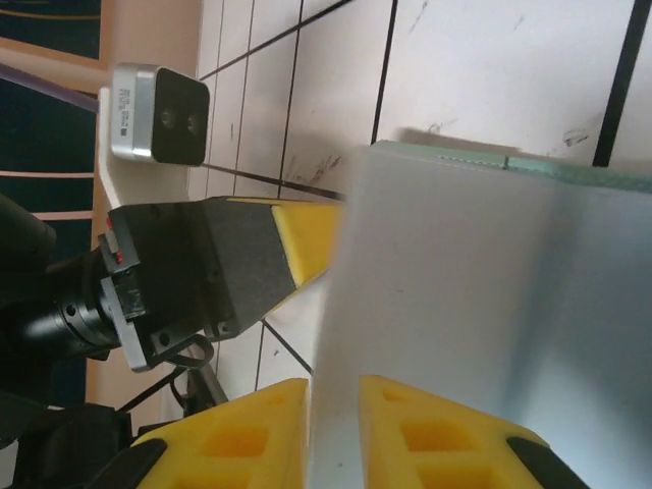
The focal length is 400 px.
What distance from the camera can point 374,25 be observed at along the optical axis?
0.186 metres

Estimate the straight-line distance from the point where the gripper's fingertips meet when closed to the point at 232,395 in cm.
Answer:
28.7

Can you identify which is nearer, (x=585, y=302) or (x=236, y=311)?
(x=585, y=302)

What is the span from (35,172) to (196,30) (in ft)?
0.923

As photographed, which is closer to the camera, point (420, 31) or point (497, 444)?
point (497, 444)

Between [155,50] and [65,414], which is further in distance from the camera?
[155,50]

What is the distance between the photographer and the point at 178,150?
0.620 ft

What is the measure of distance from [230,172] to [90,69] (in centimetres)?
31.3

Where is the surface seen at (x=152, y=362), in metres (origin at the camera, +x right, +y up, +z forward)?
(-0.071, -0.046, 0.164)

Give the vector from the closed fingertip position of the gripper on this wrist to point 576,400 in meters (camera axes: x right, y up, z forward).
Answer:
(0.059, -0.003, 0.004)

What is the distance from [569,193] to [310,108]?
0.562 ft

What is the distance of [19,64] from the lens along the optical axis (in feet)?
1.602

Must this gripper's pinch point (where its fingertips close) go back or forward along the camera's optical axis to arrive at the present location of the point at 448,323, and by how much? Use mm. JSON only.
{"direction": "forward", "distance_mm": 31}

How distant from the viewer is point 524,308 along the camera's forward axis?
109mm

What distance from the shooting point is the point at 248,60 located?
342 mm

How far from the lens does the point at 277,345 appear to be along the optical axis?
26.9 cm

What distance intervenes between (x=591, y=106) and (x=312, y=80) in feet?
0.549

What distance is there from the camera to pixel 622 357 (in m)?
0.090

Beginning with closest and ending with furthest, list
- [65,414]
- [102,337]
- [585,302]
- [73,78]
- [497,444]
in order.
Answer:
[497,444], [585,302], [102,337], [65,414], [73,78]

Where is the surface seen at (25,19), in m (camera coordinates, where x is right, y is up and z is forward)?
(-0.362, 0.276, 0.482)

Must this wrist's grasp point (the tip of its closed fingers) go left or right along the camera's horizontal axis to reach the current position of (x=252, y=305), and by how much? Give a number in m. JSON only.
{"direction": "left", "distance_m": 0.033}

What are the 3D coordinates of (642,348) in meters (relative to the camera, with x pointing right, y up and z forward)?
(0.069, -0.022, 0.087)

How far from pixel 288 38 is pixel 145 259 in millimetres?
189

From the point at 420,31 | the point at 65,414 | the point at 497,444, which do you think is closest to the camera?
the point at 497,444

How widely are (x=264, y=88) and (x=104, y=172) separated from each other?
0.164 metres

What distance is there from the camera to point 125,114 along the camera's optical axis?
0.174 m

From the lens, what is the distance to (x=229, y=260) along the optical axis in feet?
0.559
